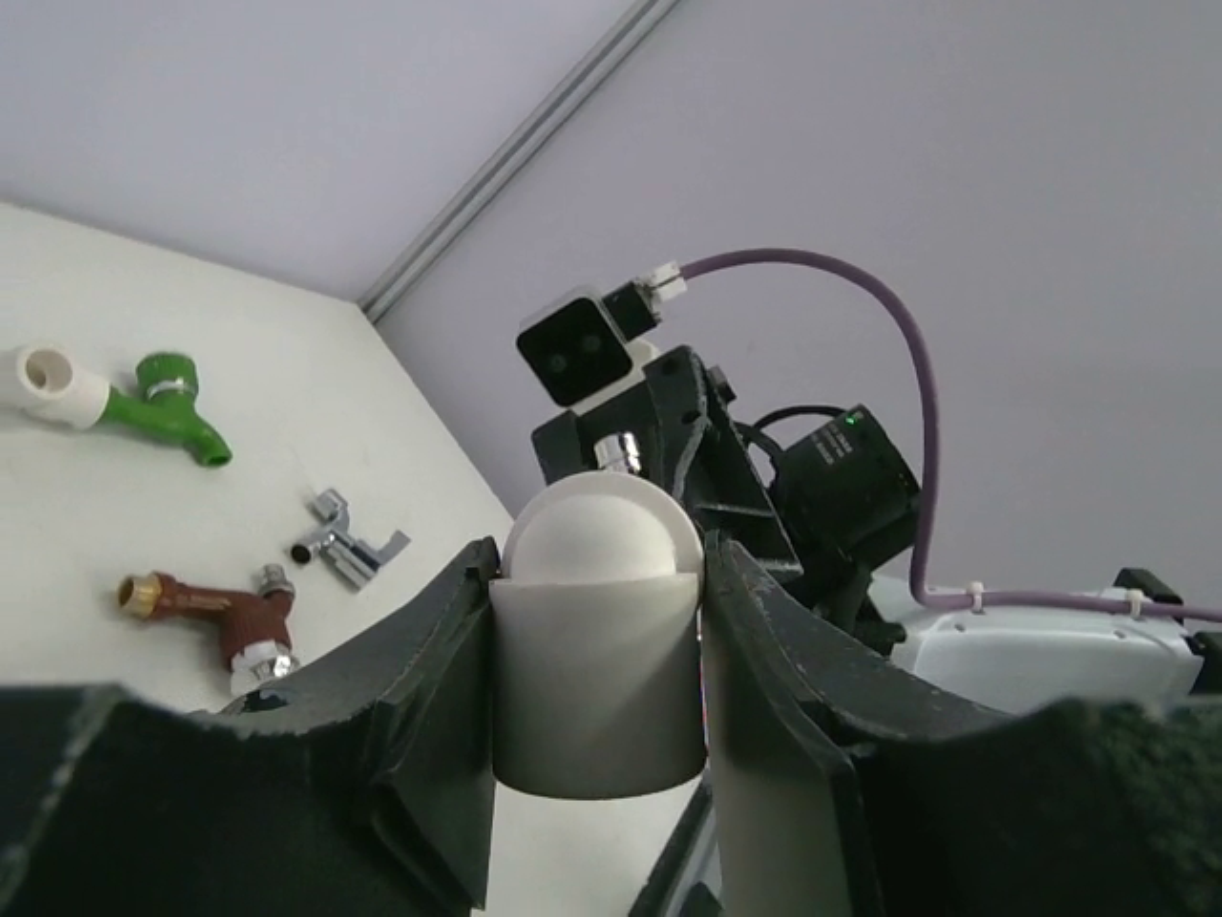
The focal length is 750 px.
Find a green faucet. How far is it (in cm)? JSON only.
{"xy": [168, 405], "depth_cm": 51.4}
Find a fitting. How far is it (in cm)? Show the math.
Position in the image: (594, 669)
Edge pixels: (595, 470), (598, 799)
Span in the image = sqrt((598 - 595)^2 + (799 - 470)^2) = 329 px
Real span ≈ 5.3 cm
Depth = focal length * real span / span in the image = 750 * 5.3 / 329 = 12.1 cm
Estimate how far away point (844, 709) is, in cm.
6.9
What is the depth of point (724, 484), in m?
0.281
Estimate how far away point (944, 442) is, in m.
0.778
